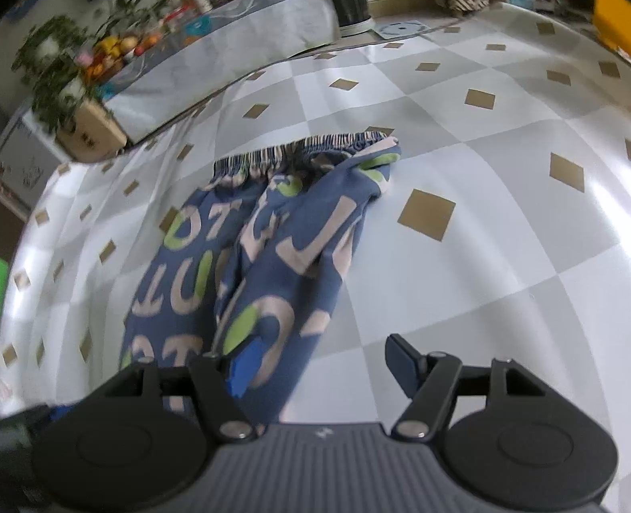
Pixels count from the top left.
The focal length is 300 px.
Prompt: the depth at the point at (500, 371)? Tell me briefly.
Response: It's about 7.2 cm away.

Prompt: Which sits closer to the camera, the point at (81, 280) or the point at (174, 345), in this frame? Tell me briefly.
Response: The point at (174, 345), it seems.

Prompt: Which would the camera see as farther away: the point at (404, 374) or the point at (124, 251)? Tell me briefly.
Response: The point at (124, 251) is further away.

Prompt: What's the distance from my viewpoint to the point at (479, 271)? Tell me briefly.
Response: Roughly 20.8 cm.

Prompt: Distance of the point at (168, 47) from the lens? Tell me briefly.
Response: I'd estimate 103.3 cm.

